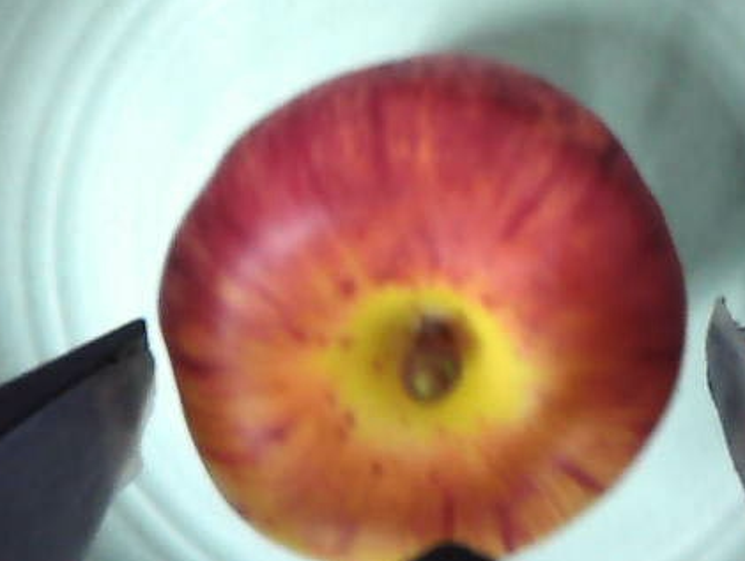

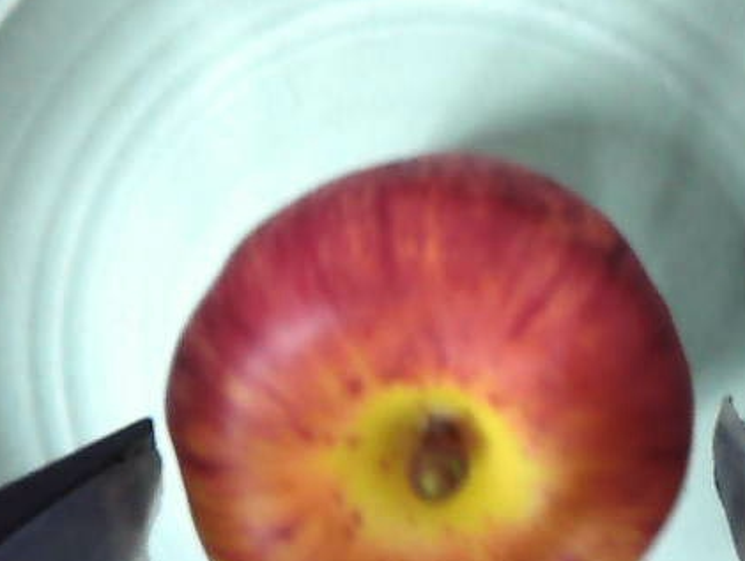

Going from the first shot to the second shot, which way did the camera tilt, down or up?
Up

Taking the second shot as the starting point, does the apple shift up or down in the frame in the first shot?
Up

